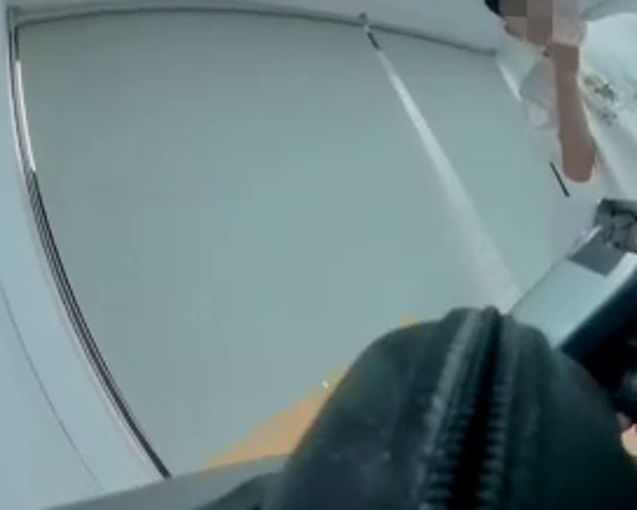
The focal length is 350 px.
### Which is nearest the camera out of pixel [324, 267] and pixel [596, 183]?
Pixel [596, 183]

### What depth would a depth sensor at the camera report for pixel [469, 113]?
2.24 m

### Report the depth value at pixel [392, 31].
2.17 m

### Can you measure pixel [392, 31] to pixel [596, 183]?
1.97 m

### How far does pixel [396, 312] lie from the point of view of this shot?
1.31 m

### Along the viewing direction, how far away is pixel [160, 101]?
1.21 m

